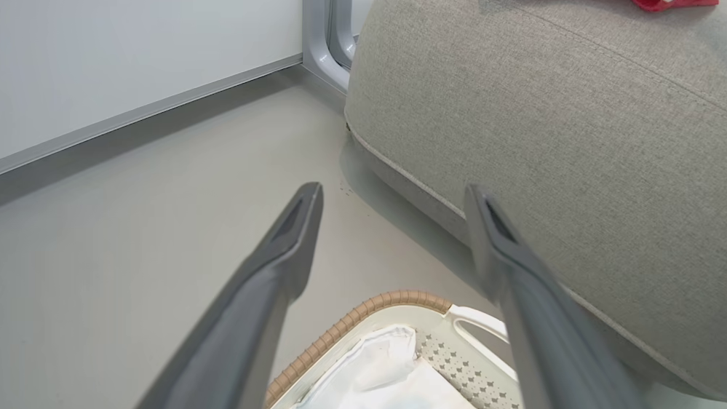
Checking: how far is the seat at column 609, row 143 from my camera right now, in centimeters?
27.0 cm
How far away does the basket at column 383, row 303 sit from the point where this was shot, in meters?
0.285 m
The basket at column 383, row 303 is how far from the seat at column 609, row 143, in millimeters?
217 mm
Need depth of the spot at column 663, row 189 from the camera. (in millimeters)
257 mm
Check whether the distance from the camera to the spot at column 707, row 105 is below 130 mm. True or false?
False
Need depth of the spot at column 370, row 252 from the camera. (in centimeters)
46.8 cm
